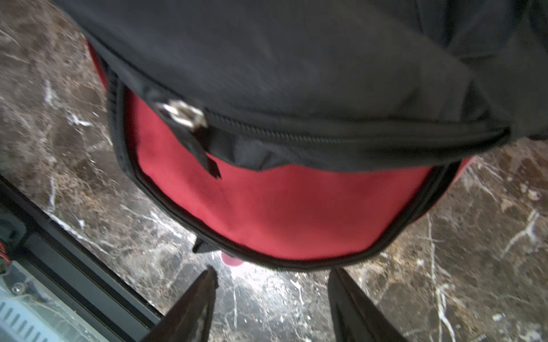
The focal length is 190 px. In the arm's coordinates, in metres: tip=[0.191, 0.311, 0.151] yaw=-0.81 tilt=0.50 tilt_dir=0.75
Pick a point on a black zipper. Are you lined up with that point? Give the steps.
Black zipper: pixel (438, 181)
Spot straight below the gripper: (273, 243)
Offset right in the picture ≈ 0.145 m
Offset up in the picture ≈ 0.045 m
Picture right, in the arm's axes = (cos(yaw), sin(yaw)) = (cos(-0.81), sin(-0.81)) = (0.689, -0.724)
Picture up, in the arm's axes = (-sin(yaw), cos(yaw)) = (0.724, 0.689)
Move = offset right · picture right + offset up · picture up = 0.145 · (0.689, -0.724) + 0.045 · (0.724, 0.689) = (0.132, -0.074) m
Goal = tip + move = (0.191, 0.311) + (0.132, -0.074) = (0.323, 0.237) m
Length of the move = √(0.132² + (-0.074)²) = 0.151 m
Lined up (within 0.02 m)? 0.151 ≥ 0.02, so no
